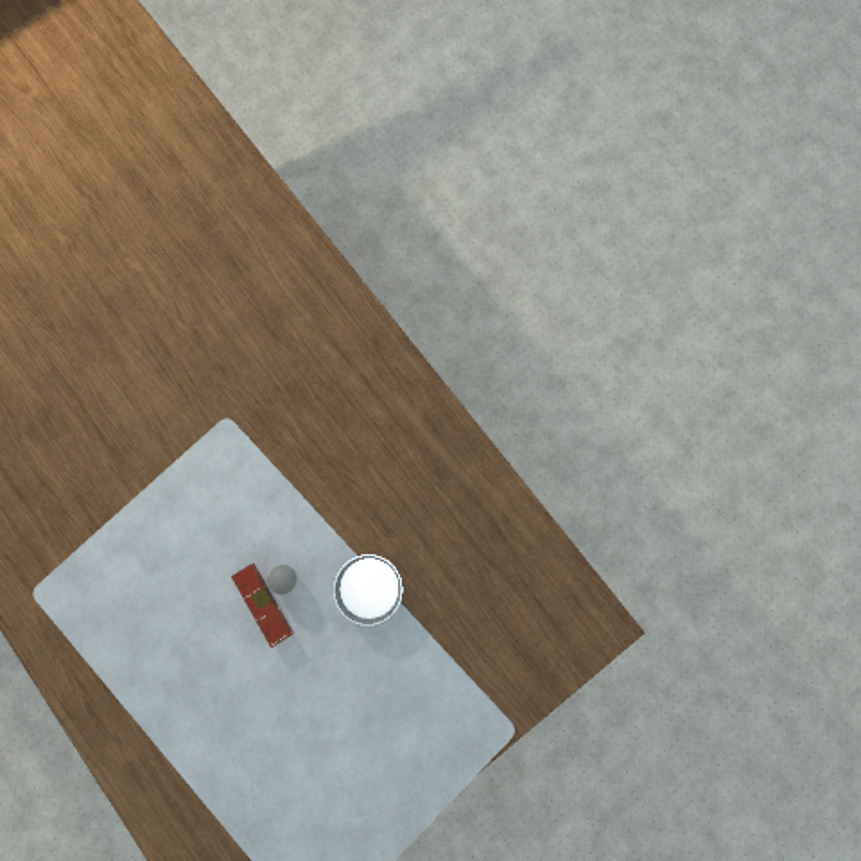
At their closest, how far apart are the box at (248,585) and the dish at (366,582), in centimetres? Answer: 8 cm
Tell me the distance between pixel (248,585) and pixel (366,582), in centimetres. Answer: 17 cm
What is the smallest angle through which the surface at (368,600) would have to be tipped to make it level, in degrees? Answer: 0°
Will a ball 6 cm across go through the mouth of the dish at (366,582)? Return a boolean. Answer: true
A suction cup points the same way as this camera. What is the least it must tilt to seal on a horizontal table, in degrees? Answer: 10°
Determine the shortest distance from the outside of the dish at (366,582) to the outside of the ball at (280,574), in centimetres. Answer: 6 cm
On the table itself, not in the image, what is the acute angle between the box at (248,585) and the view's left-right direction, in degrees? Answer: 58°
